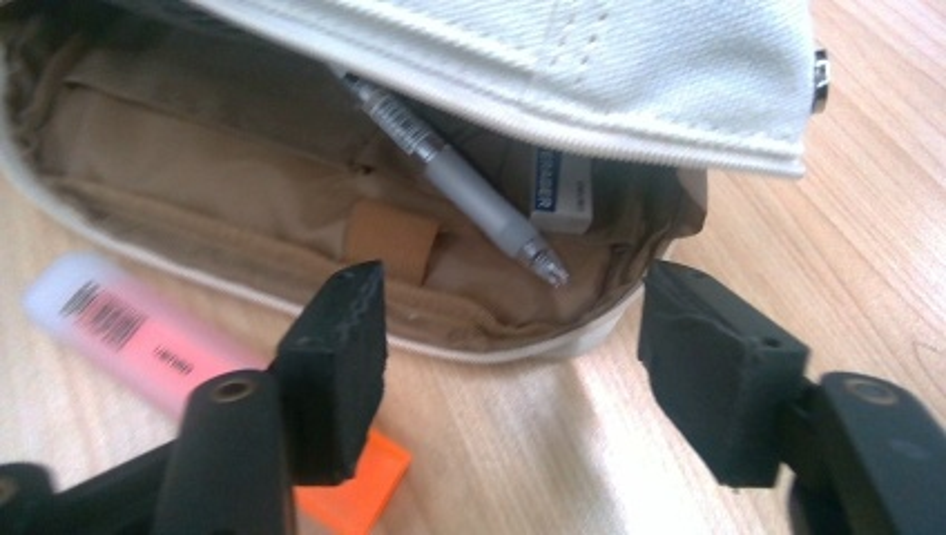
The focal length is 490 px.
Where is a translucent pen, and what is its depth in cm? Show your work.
Position in the image: (451, 174)
Edge pixels: (437, 187), (463, 160)
Size in the image = √((463 - 437)² + (187 - 160)²) = 37 px
Real size ≈ 1.2 cm
Distance from the camera = focal length × real size / size in the image = 490 × 1.2 / 37 = 15.9 cm
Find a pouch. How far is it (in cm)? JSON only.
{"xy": [192, 143], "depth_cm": 16.5}
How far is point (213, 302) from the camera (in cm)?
15.0
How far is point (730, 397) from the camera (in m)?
0.069
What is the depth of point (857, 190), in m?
0.167
